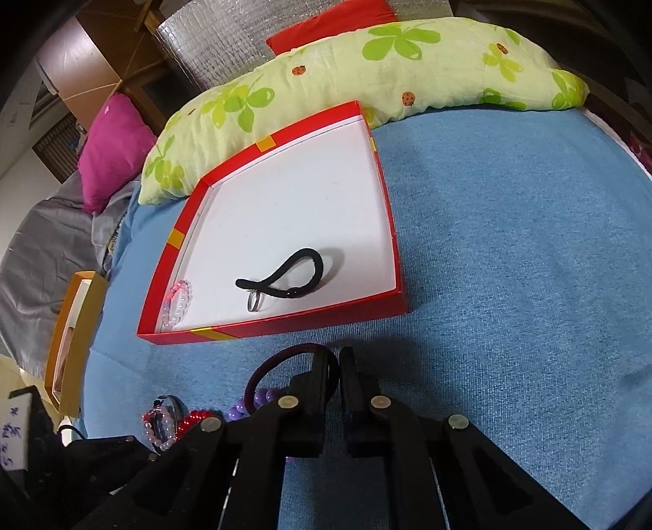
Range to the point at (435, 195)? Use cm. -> 17.8 cm
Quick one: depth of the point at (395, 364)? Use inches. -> 5.1 in
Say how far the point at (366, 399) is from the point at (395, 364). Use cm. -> 5.3 cm
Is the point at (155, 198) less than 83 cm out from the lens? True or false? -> true
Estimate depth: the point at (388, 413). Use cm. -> 7.4 cm
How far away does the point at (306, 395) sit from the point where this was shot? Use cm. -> 8.6 cm
